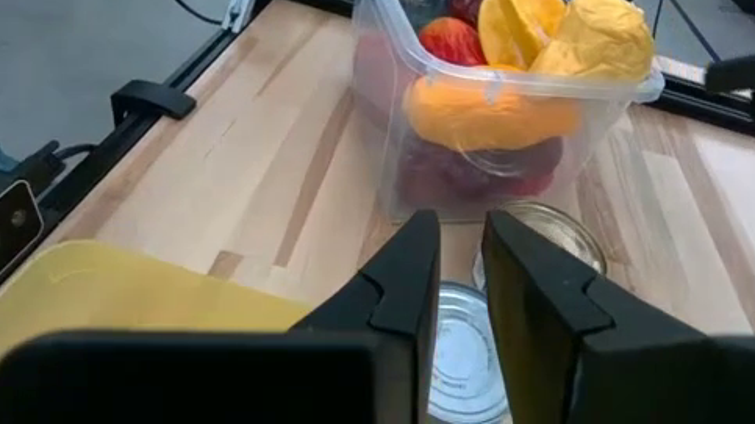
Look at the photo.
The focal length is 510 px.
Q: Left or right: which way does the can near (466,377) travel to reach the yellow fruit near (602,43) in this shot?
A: right
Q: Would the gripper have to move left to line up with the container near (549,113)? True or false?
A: false
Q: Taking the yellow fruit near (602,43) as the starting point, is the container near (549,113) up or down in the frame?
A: down
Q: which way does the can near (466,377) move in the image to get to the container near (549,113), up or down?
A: up
